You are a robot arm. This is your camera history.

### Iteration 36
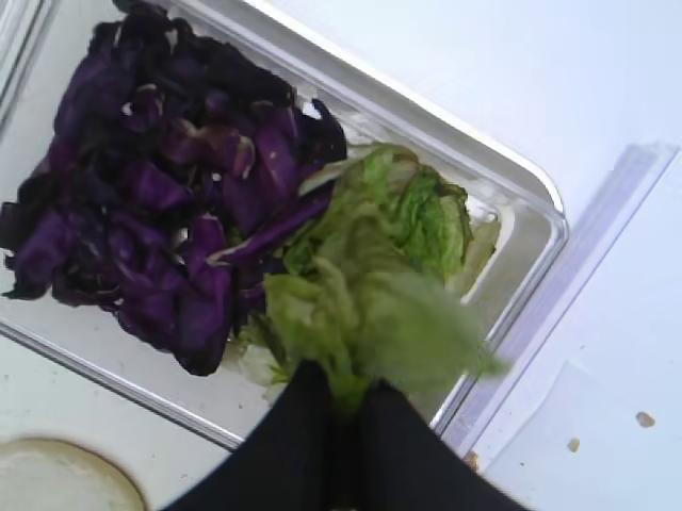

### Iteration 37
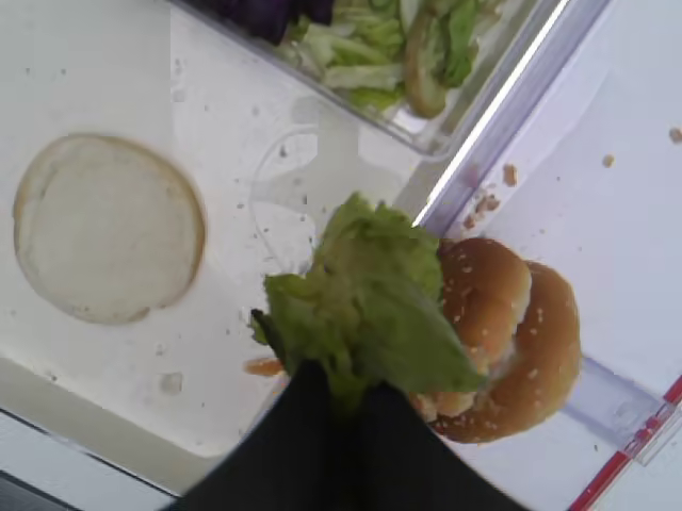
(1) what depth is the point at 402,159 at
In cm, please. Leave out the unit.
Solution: 25.8
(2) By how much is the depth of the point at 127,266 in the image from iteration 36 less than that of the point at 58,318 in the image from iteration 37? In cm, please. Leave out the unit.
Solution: 6.6
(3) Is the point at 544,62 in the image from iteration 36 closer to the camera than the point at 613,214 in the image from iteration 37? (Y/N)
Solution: Y.
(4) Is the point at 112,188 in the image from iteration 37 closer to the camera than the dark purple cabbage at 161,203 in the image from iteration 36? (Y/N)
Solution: N.
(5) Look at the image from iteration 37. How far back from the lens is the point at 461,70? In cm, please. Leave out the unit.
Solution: 23.2
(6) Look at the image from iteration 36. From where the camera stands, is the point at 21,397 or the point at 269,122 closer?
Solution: point at 269,122
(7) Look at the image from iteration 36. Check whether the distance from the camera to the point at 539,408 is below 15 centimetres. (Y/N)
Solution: N.
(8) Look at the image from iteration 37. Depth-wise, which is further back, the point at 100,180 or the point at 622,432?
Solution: point at 622,432
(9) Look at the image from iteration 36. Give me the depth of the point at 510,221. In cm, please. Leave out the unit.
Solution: 22.5
